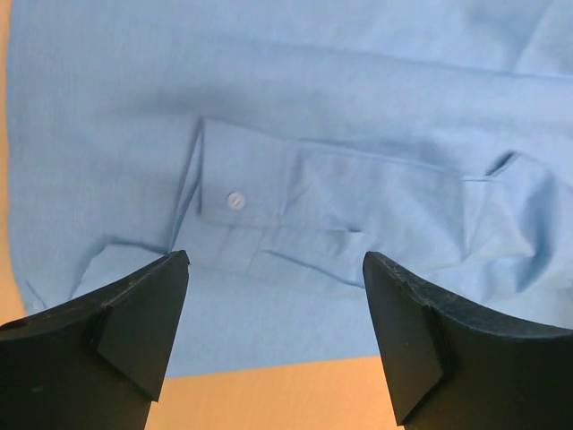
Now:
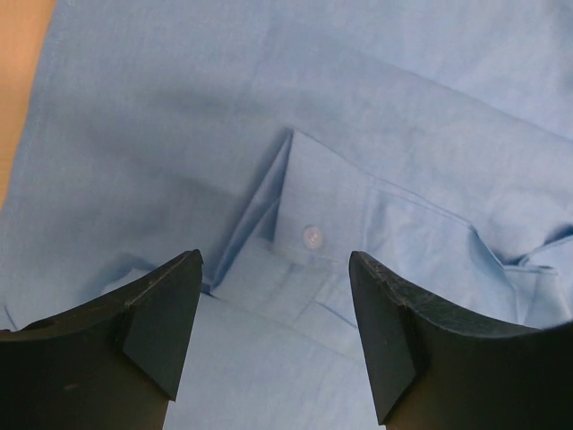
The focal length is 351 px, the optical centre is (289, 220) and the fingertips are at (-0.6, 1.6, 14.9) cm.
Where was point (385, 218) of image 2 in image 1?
[303, 171]
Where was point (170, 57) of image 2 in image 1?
[99, 84]
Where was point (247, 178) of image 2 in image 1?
[180, 162]
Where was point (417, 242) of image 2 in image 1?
[344, 187]
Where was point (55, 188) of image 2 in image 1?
[41, 195]
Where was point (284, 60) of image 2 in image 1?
[187, 64]
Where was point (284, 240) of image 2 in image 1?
[210, 209]
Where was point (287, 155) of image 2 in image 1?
[202, 140]
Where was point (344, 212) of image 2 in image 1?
[262, 175]
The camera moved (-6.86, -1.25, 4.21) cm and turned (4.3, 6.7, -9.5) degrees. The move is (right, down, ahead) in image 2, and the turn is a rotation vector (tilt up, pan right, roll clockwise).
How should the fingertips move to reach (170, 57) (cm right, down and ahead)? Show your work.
In image 1: (99, 84)
Lens distortion: small
Corrected for the turn = (99, 84) rotated by (-4.3, -6.7, 9.5) degrees = (74, 71)
Disparity in x = 74 - 170 = -96 px
Pixels from centre = 74 - 289 = -215 px
Depth = (focal length * move right - pixels from centre * move ahead) / disparity = (351 * (-6.86) - (-215) * 4.21) / (-96) = (-2407.86 - (-905.15)) / (-96) = -1502.71 / (-96) = 15.7 cm
Right of the camera = (x - centre x) * depth / focal length = (170 - 289) * 15.7 / 351 = -5.3 cm
Down from the camera = (y - centre y) * depth / focal length = (57 - 220) * 15.7 / 351 = -7.3 cm
From the fingertips = (right, down, depth) - fingertips = (-5.3, -7.3, 15.7) - (-0.6, 1.6, 14.9) = (-4.7, -8.9, 0.8) cm
Between the fingers? no
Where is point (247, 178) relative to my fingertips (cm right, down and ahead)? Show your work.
In image 1: (180, 162)
Lens distortion: small
Corrected for the turn = (180, 162) rotated by (-4.3, -6.7, 9.5) degrees = (144, 166)
Disparity in x = 144 - 247 = -103 px
Pixels from centre = 144 - 289 = -145 px
Depth = (focal length * move right - pixels from centre * move ahead) / disparity = (351 * (-6.86) - (-145) * 4.21) / (-103) = (-2407.86 - (-610.45)) / (-103) = -1797.41 / (-103) = 17.5 cm
Right of the camera = (x - centre x) * depth / focal length = (247 - 289) * 17.5 / 351 = -2.1 cm
Down from the camera = (y - centre y) * depth / focal length = (178 - 220) * 17.5 / 351 = -2.1 cm
From the fingertips = (right, down, depth) - fingertips = (-2.1, -2.1, 17.5) - (-0.6, 1.6, 14.9) = (-1.5, -3.7, 2.6) cm
Between the fingers? no
